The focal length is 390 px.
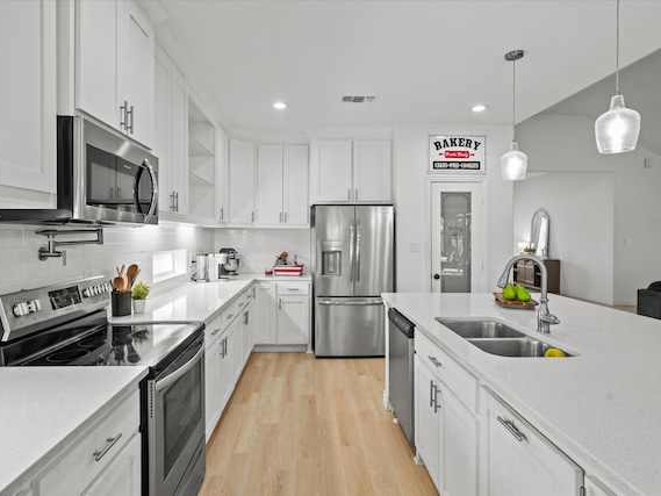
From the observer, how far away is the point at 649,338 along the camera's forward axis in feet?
5.86

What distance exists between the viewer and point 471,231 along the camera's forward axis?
467 centimetres

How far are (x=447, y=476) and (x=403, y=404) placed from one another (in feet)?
2.54

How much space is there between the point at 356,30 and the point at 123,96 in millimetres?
1505

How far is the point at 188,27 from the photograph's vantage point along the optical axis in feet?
7.92

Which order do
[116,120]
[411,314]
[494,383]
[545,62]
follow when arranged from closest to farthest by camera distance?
[494,383] → [116,120] → [411,314] → [545,62]

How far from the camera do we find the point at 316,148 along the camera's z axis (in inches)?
186

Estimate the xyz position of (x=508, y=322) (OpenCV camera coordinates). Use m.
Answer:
(0.94, 0.40, 2.10)

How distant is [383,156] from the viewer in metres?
4.77

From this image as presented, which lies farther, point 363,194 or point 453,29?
point 363,194

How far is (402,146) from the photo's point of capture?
15.1 feet

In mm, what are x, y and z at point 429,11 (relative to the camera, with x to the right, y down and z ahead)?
(577, -1389, 2297)

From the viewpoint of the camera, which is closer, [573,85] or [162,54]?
[162,54]

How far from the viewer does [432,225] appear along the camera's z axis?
4.64 m

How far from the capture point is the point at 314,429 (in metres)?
2.82

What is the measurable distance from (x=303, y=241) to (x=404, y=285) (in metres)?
1.53

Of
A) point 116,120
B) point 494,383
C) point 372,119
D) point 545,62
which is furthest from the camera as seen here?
point 372,119

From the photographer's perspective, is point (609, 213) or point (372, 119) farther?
point (609, 213)

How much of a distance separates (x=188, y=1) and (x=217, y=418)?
2.64m

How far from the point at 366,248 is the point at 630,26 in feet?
9.43

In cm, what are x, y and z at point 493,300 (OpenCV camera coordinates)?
(119, 39, 290)

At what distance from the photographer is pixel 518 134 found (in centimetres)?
621

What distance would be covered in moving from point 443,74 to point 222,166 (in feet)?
8.26
